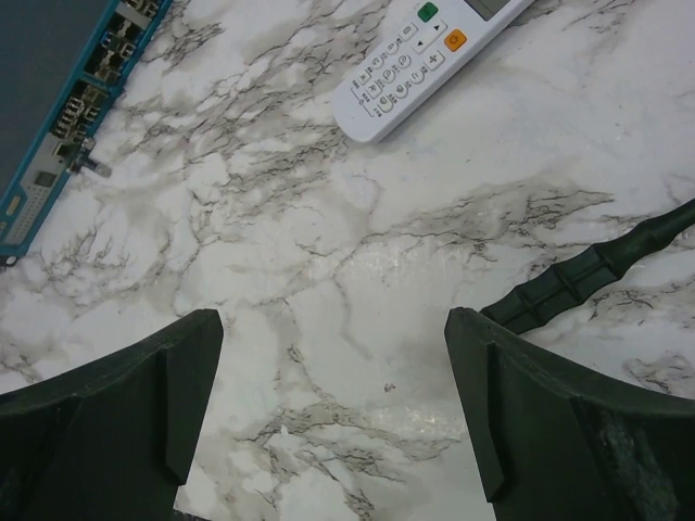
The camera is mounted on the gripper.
Does the hand's line of travel pass the white remote control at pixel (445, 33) at a distance of 0.04 m or less? Format: JSON

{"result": false}

Distance the end effector must still advance to draw even with the white remote control (metres)? Format: JSON

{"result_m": 0.163}

